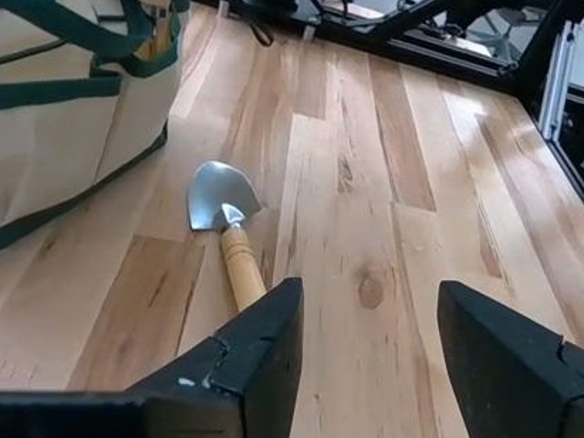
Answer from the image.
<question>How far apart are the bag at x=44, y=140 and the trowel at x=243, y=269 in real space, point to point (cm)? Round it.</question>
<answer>approx 12 cm</answer>
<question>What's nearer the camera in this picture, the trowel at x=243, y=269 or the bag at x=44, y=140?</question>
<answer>The bag is nearer.</answer>
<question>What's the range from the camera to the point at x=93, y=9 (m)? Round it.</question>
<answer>That's 0.22 m.</answer>
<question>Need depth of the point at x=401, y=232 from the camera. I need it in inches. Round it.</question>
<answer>Roughly 14 in from the viewpoint.</answer>
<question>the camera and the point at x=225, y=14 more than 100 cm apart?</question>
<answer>no</answer>
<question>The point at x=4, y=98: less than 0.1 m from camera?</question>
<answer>no</answer>
